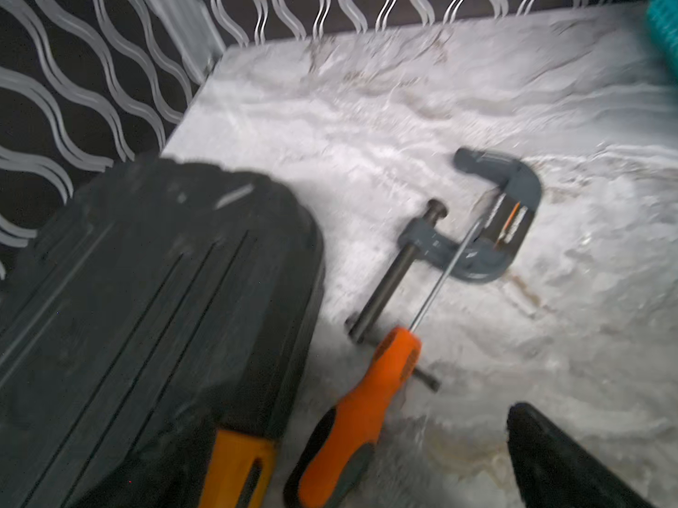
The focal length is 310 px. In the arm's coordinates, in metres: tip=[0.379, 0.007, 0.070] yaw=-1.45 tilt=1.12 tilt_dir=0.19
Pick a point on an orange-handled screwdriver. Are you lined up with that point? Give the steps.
Orange-handled screwdriver: at (357, 417)
Where the gripper would land, going straight down: (378, 443)
Gap right in the image ≈ -0.009 m
Gap up in the image ≈ 0.008 m
Image right, in the arm's axes = (cos(yaw), sin(yaw)) = (cos(-1.45), sin(-1.45)) = (0.121, -0.993)
Image up, in the arm's axes = (-sin(yaw), cos(yaw)) = (0.993, 0.121)
Move = gap right * image right + gap up * image up = -0.009 * (0.121, -0.993) + 0.008 * (0.993, 0.121) = (0.007, 0.010) m
Goal = tip + move = (0.379, 0.007) + (0.007, 0.010) = (0.386, 0.017) m
Length of the move = sqrt(0.007^2 + 0.010^2) = 0.012 m
Lined up (within 0.02 m)? 0.012 < 0.02, so yes
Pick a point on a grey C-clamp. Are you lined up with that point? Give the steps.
Grey C-clamp: at (526, 190)
Where the gripper would land, going straight down: (378, 443)
Gap right in the image ≈ 0.098 m
Gap up in the image ≈ 0.128 m
Image right, in the arm's axes = (cos(yaw), sin(yaw)) = (cos(-1.45), sin(-1.45)) = (0.121, -0.993)
Image up, in the arm's axes = (-sin(yaw), cos(yaw)) = (0.993, 0.121)
Move = gap right * image right + gap up * image up = 0.098 * (0.121, -0.993) + 0.128 * (0.993, 0.121) = (0.139, -0.082) m
Goal = tip + move = (0.379, 0.007) + (0.139, -0.082) = (0.518, -0.075) m
Length of the move = sqrt(0.139^2 + (-0.082)^2) = 0.161 m
Lined up (within 0.02 m)? 0.161 >= 0.02, so no
